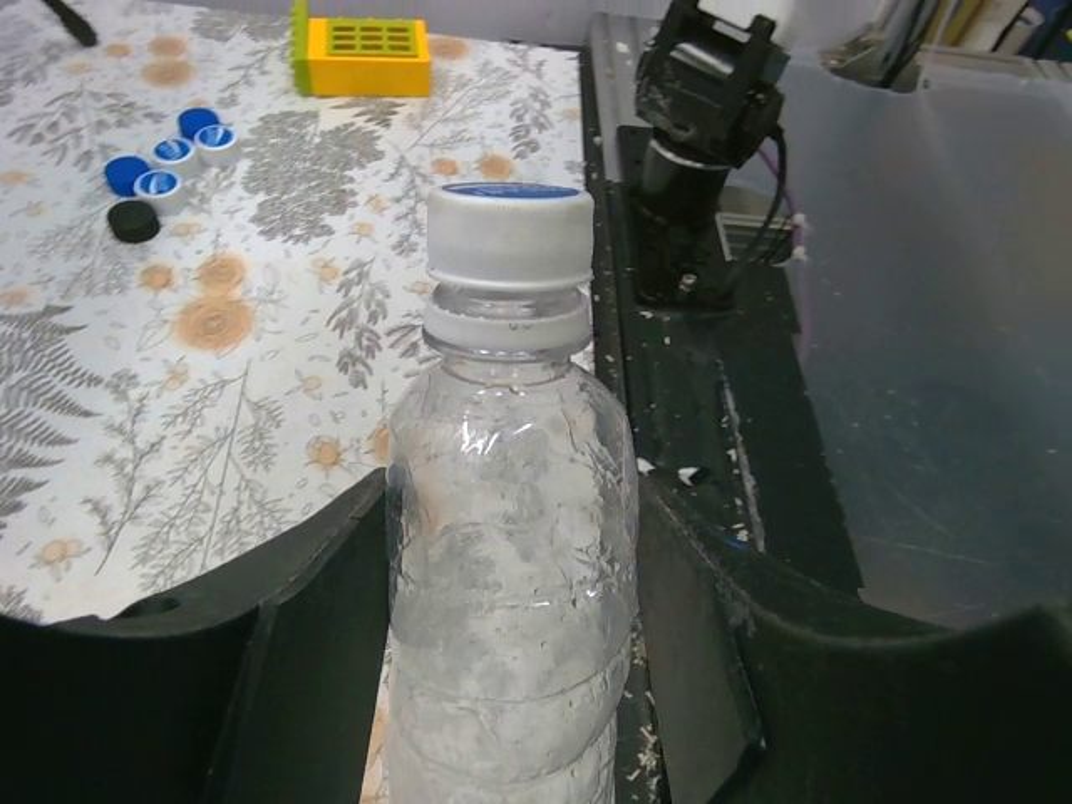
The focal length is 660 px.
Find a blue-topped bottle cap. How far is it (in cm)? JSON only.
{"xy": [124, 168], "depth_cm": 44.7}
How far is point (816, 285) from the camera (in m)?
0.48
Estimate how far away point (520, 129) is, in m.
0.55
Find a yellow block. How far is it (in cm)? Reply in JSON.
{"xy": [337, 76], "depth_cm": 52.8}
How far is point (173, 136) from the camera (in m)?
0.49
